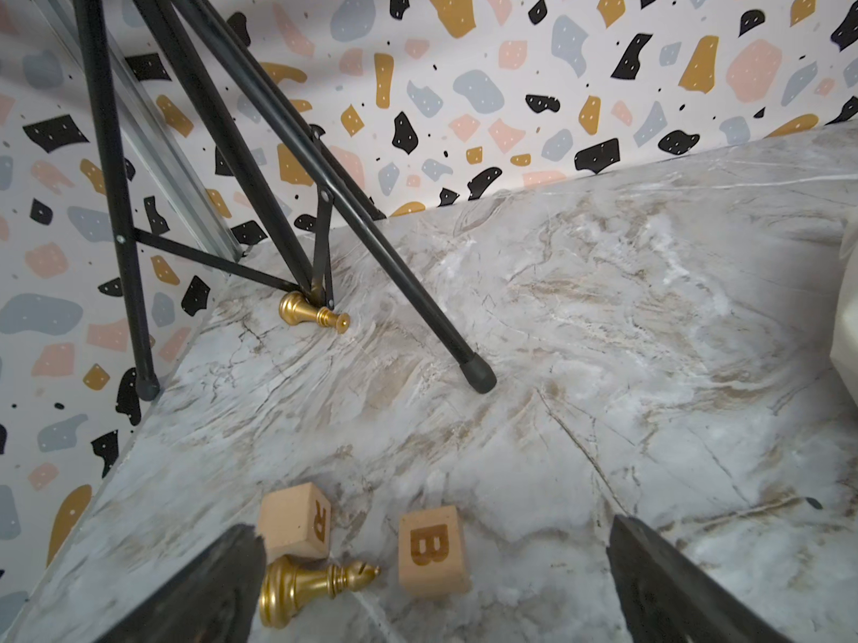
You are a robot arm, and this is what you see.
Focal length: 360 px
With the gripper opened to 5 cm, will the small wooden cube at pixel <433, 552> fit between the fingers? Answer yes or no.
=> yes
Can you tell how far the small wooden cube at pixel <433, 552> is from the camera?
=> 16.9 cm
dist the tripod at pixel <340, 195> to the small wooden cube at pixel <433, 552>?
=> 18.2 cm
